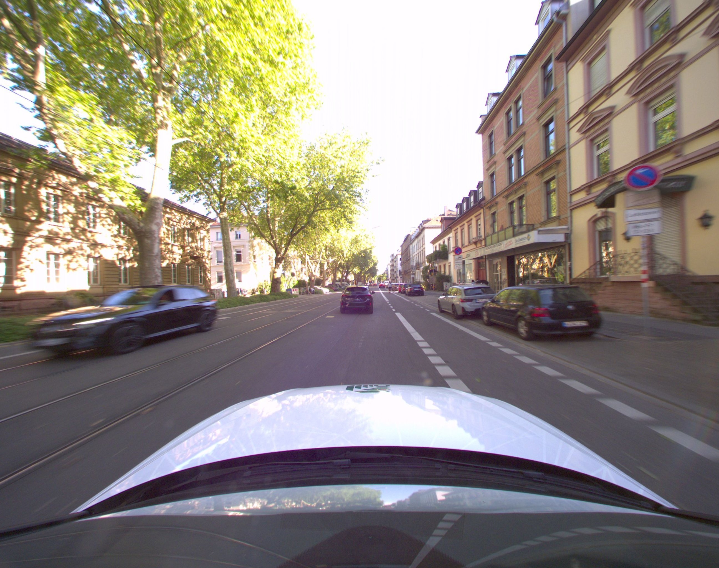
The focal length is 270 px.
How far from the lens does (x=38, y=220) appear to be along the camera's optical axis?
18.1 metres

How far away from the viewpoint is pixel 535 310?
260 inches

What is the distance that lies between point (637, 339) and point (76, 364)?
1180cm

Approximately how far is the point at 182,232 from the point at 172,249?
2649 millimetres

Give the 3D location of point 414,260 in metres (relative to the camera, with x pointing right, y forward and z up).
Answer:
(13.23, 72.16, 5.82)

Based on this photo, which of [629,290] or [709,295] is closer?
[709,295]

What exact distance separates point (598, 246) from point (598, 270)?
1.08 metres

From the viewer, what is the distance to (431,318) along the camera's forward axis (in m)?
11.7

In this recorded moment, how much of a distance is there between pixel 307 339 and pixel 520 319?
5.70 meters

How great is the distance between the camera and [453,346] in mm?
6440

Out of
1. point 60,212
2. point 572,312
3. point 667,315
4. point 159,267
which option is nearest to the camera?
point 572,312

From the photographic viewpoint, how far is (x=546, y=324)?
253 inches

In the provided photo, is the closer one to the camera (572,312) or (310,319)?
(572,312)

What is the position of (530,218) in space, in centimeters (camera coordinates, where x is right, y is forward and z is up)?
(1055, 1710, 400)

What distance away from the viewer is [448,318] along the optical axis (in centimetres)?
1192

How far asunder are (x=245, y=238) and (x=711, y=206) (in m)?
50.8

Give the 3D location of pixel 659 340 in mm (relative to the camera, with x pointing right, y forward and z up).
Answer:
(6330, 5777, -1243)

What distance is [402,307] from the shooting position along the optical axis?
17054 millimetres

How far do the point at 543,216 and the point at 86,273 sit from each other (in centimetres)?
3270

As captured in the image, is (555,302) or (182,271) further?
(182,271)

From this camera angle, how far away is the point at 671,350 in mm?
5130

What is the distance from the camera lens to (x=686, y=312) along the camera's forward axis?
290 inches

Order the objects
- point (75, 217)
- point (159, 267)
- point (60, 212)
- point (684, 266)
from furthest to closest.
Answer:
point (60, 212), point (75, 217), point (159, 267), point (684, 266)
